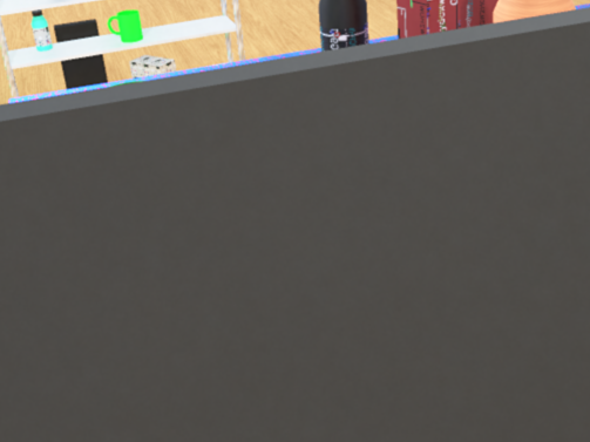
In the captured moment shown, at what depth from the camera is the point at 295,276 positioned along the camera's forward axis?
41.4 cm

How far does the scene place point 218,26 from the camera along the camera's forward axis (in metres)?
2.805

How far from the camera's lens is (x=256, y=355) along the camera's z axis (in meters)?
0.427

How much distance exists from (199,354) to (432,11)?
0.639 m

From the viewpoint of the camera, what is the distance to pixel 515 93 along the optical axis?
405 millimetres

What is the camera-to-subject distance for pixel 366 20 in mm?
1129

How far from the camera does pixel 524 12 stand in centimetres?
83.1

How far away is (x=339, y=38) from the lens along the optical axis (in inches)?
44.13

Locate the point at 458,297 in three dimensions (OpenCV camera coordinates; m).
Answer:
(0.078, 0.037, 0.444)

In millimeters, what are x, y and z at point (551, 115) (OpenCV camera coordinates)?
(116, -48, 415)

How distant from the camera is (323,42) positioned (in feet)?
3.742

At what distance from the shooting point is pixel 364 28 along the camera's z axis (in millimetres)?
1127

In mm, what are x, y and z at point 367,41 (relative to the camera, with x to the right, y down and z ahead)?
(90, -222, 1141)
